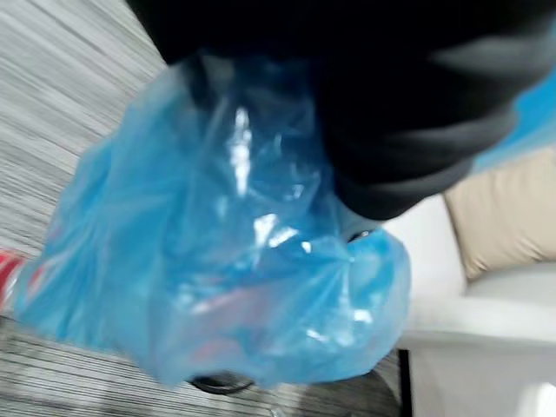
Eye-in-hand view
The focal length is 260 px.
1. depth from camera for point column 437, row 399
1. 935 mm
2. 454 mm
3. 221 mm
1.
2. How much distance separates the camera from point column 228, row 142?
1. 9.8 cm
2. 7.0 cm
2.
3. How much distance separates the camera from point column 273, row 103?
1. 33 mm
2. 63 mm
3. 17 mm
2.
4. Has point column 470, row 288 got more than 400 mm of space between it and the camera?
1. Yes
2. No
1.
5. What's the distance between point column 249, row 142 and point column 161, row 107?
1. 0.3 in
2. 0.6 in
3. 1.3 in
3.
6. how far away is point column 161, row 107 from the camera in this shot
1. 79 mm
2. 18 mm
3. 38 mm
1.
